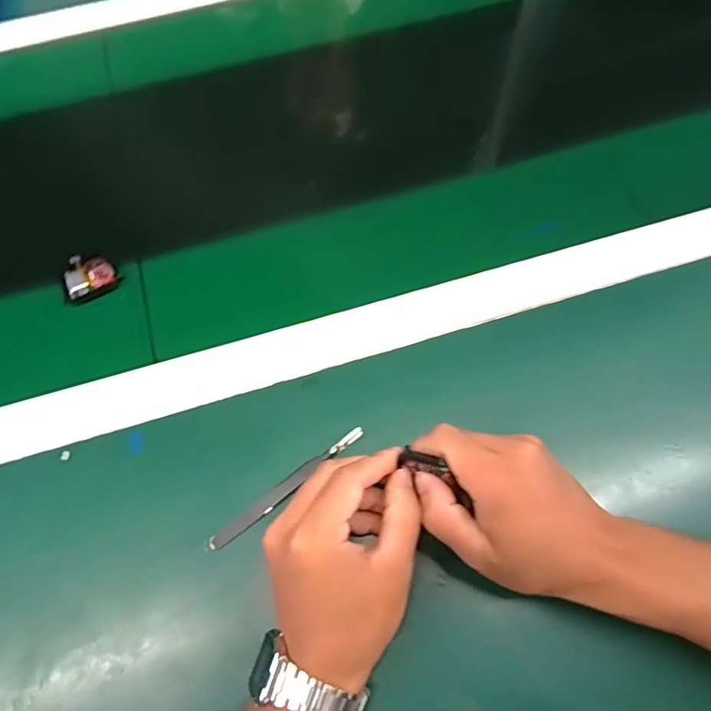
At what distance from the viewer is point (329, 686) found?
0.858 ft

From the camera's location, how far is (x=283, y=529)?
0.27 m

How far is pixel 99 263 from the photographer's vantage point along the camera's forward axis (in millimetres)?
420

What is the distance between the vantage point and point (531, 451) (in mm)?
283

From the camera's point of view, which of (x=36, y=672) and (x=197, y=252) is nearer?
(x=36, y=672)

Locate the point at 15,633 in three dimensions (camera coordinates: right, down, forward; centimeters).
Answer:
(-20.4, 16.7, 31.7)

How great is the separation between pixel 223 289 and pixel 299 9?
1.595ft

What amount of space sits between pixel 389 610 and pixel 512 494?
8.7 centimetres

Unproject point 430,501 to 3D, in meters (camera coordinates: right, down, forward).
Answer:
(0.041, 0.080, 0.290)

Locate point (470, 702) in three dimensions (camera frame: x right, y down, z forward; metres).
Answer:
(0.066, 0.200, 0.303)

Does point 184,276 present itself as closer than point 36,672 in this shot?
No

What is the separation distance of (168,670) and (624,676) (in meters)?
0.26

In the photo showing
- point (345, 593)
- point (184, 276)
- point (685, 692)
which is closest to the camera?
point (345, 593)

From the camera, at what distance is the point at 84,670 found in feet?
1.02

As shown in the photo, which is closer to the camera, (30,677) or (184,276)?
(30,677)

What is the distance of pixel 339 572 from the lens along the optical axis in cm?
25.8

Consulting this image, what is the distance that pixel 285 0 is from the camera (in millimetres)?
854

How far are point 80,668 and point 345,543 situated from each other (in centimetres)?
18.7

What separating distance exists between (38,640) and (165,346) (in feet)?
1.83

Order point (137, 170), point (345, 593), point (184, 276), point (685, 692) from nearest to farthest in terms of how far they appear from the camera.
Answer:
point (345, 593) → point (685, 692) → point (184, 276) → point (137, 170)

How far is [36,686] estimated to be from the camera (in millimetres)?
307

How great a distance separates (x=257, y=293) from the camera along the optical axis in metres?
0.87

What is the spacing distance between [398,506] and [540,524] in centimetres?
7.4
